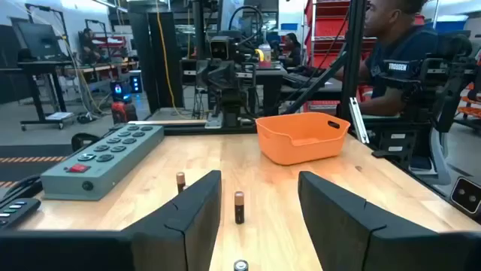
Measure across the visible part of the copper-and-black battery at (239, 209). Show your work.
Real span ≈ 5.1 cm
Edges: (239, 191), (239, 223)
Span in the image = 223 − 191 = 32 px
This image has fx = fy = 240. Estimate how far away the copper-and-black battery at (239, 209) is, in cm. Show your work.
Distance = focal length × real span / span in the image = 240 × 5.1 / 32 = 38.2 cm
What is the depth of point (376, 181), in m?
0.499
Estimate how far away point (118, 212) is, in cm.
42.2
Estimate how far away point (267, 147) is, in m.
0.602
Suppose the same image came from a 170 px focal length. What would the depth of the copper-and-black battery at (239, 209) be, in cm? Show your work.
Distance = focal length × real span / span in the image = 170 × 5.1 / 32 = 27.1 cm
